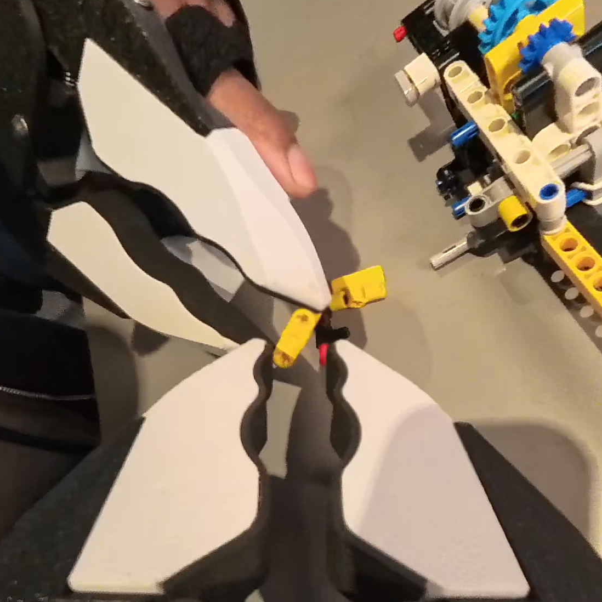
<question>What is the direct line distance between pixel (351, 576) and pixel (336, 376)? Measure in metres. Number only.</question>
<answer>0.054</answer>
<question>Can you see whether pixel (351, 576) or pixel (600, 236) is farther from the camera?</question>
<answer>pixel (600, 236)</answer>
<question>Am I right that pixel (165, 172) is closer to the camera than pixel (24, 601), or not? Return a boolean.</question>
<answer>False</answer>
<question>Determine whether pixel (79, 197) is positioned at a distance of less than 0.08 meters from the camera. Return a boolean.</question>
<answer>False</answer>
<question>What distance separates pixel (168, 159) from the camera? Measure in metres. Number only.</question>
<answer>0.130</answer>
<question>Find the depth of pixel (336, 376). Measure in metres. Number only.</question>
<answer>0.115</answer>
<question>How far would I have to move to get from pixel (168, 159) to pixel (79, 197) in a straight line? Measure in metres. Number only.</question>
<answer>0.040</answer>
